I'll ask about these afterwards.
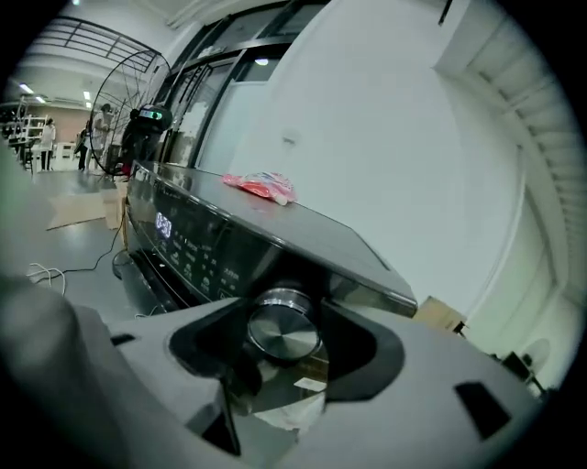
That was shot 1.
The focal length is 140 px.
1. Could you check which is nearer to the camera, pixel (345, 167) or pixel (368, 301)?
pixel (368, 301)
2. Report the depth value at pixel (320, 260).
about 0.104 m
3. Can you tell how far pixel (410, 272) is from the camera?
about 0.698 m
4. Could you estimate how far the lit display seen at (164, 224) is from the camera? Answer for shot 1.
about 0.133 m
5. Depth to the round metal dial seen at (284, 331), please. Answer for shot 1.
about 0.097 m
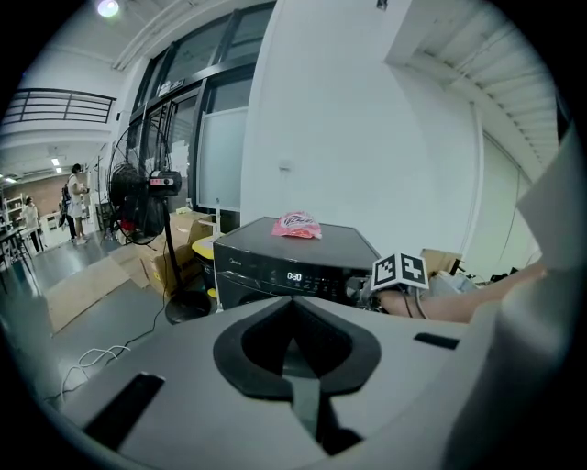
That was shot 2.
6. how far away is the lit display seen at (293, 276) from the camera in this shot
about 0.394 m
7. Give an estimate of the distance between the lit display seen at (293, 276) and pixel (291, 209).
about 0.807 m
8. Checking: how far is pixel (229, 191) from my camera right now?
about 1.578 m
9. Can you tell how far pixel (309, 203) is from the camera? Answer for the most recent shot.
about 1.092 m
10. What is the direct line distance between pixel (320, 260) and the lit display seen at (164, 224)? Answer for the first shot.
about 0.179 m
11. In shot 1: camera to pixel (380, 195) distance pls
about 0.696 m
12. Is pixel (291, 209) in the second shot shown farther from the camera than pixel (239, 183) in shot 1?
yep
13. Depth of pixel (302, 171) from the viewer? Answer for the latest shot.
about 1.037 m
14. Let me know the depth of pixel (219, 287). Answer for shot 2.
about 0.510 m
